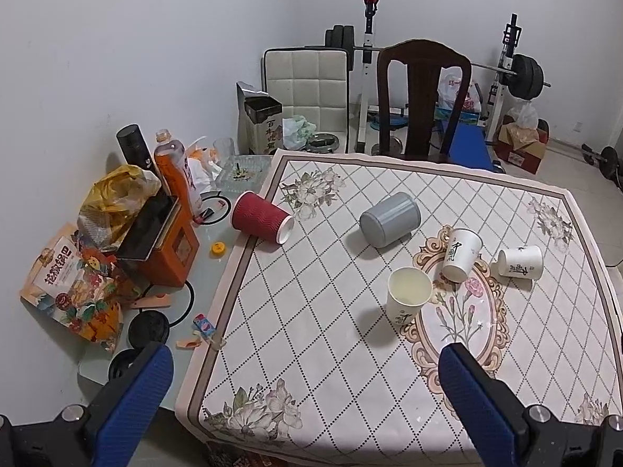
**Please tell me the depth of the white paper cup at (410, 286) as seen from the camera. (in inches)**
19.5 in

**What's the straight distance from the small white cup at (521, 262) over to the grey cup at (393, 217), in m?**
0.280 m

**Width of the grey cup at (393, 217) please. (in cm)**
7.8 cm

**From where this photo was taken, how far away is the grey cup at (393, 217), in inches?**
23.6 in

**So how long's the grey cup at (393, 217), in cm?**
12.4 cm

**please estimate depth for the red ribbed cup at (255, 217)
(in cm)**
62.8 cm

